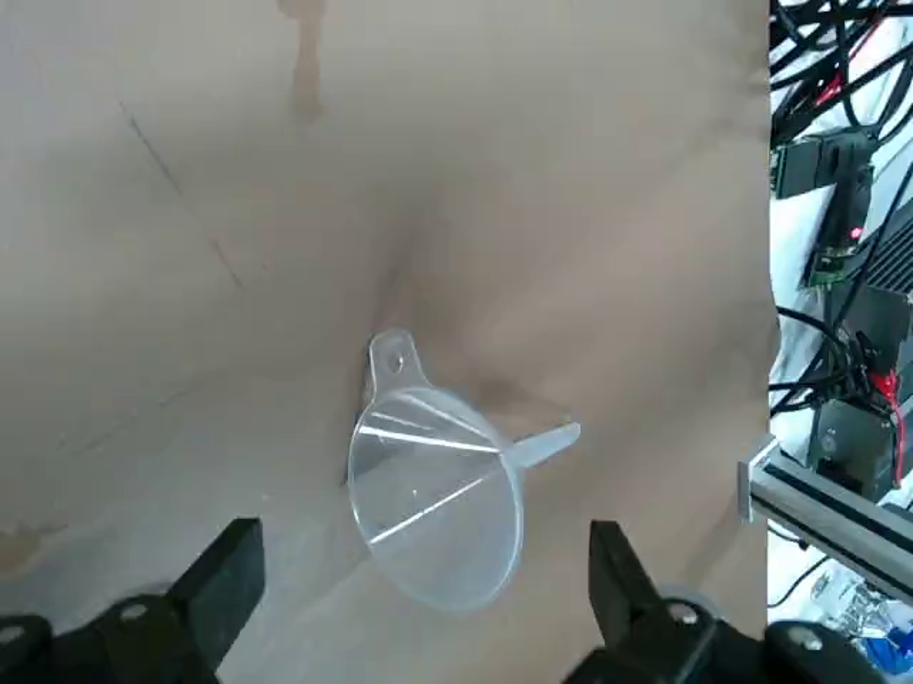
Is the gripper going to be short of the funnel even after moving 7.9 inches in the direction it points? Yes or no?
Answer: no
